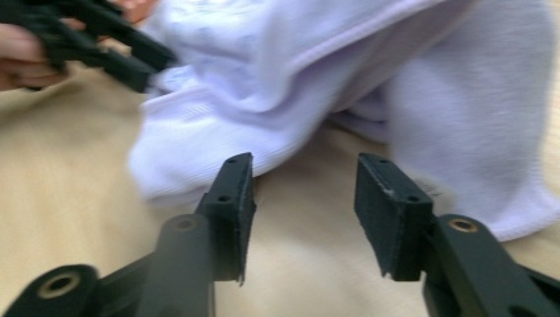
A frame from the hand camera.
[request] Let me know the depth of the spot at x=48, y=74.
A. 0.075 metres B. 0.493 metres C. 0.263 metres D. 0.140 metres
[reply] C
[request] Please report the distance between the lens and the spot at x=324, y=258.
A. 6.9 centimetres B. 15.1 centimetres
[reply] B
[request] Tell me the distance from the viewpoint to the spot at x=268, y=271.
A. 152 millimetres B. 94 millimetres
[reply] A
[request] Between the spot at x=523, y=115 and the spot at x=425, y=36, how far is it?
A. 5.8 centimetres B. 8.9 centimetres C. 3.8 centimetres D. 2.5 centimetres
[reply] A
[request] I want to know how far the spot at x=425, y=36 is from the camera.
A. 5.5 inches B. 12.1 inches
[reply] A
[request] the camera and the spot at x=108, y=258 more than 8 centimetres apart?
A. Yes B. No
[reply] A
